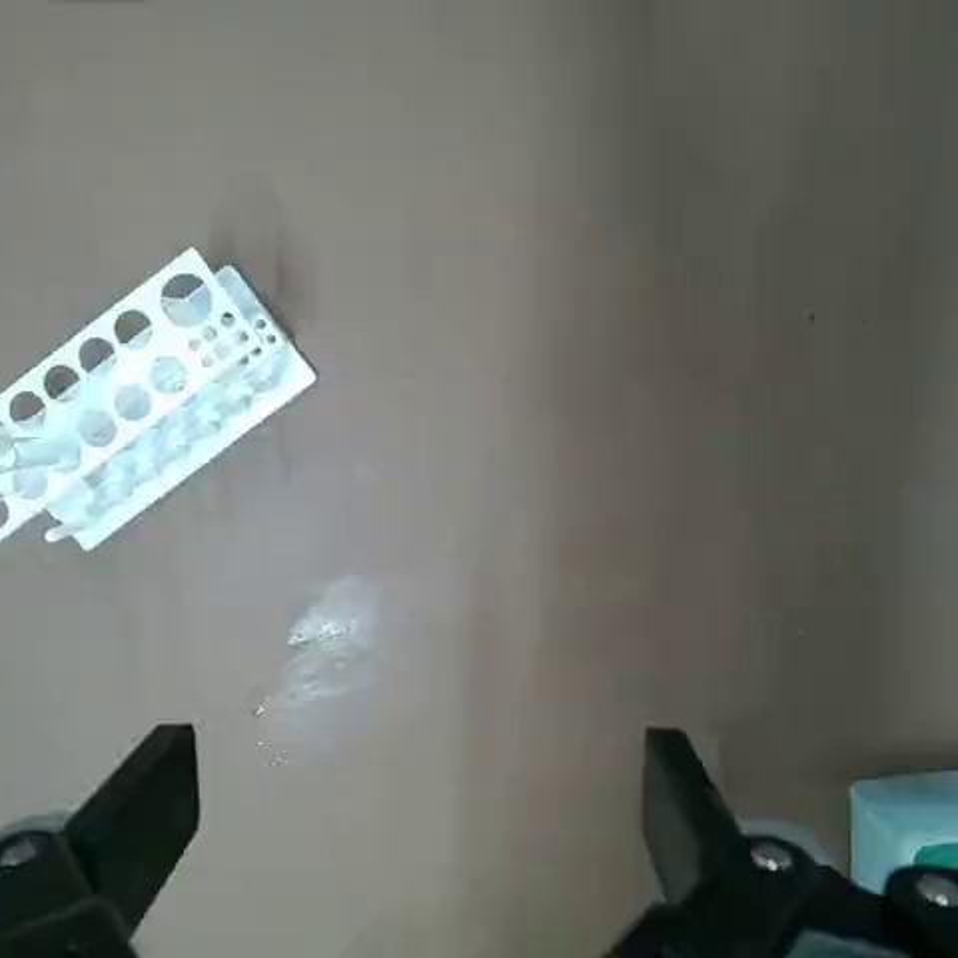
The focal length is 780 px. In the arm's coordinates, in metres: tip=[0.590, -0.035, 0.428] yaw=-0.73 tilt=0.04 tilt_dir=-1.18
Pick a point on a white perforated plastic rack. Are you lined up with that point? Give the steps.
White perforated plastic rack: pixel (186, 364)
Spot straight below the gripper: (445, 475)
Error right in the image ≈ -0.155 m
Error up in the image ≈ 0.082 m
Image right, in the arm's axes = (cos(yaw), sin(yaw)) = (cos(-0.73), sin(-0.73)) = (0.745, -0.667)
Image up, in the arm's axes = (-sin(yaw), cos(yaw)) = (0.667, 0.745)
Move = error right × image right + error up × image up = -0.155 × (0.745, -0.667) + 0.082 × (0.667, 0.745) = (-0.061, 0.164) m
Goal = tip + move = (0.590, -0.035) + (-0.061, 0.164) = (0.529, 0.129) m
Distance to move = √((-0.061)² + 0.164²) = 0.175 m
Lined up (within 0.02 m)? 0.175 ≥ 0.02, so no
